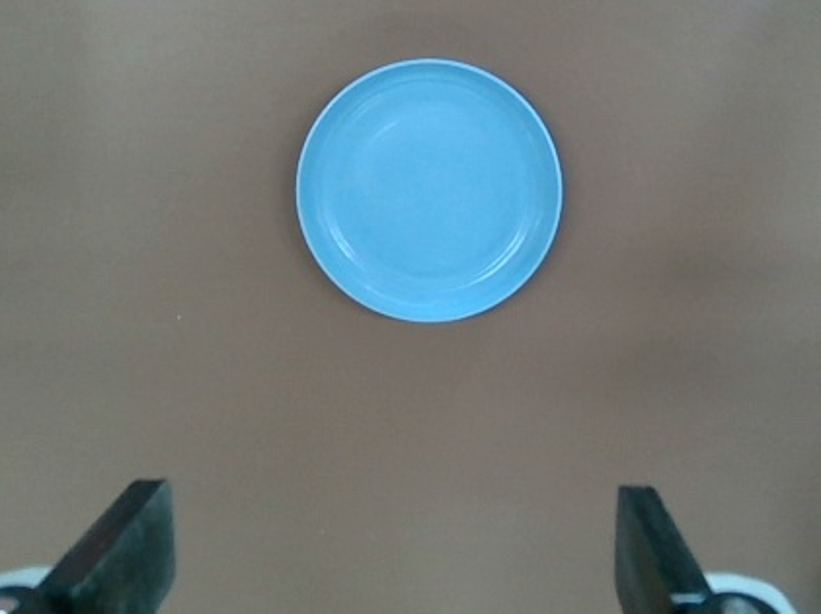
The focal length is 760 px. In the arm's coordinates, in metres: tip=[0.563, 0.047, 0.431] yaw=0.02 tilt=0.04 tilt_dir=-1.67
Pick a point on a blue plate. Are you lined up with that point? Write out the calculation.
Blue plate: pixel (430, 190)
Going straight down, the gripper lands at: (434, 219)
Gap right in the image: about -0.003 m
Gap up in the image: about 0.023 m
Image right, in the arm's axes = (cos(yaw), sin(yaw)) = (cos(0.02), sin(0.02)) = (1.000, 0.020)
Image up, in the arm's axes = (-sin(yaw), cos(yaw)) = (-0.020, 1.000)
Move = gap right * image right + gap up * image up = -0.003 * (1.000, 0.020) + 0.023 * (-0.020, 1.000) = (-0.003, 0.023) m
Target = tip + move = (0.563, 0.047) + (-0.003, 0.023) = (0.560, 0.070) m
Distance to move = sqrt((-0.003)^2 + 0.023^2) = 0.023 m
Lined up (within 0.02 m)? 0.023 >= 0.02, so no
